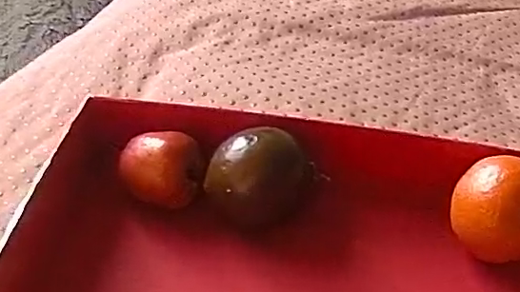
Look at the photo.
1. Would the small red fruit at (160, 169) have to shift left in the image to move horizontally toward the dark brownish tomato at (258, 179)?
No
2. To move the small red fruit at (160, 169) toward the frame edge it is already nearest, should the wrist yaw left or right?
Right
